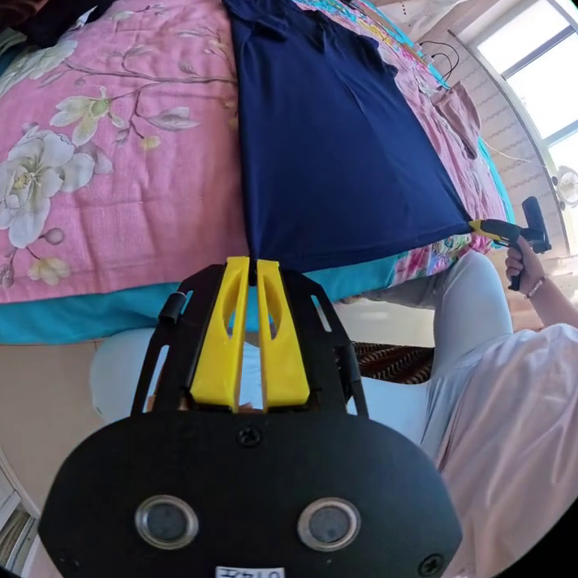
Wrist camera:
foreground pick, the surface at (170, 183) vs the surface at (287, 204)	the surface at (170, 183)
the surface at (122, 144) distance from lens	5.4 inches
the surface at (66, 226) distance from the surface at (287, 204)	8.0 inches
estimated depth of the surface at (361, 255)	10.4 inches
the surface at (66, 226) range from camera	4.7 inches
viewer distance to the surface at (178, 121)	6.5 inches
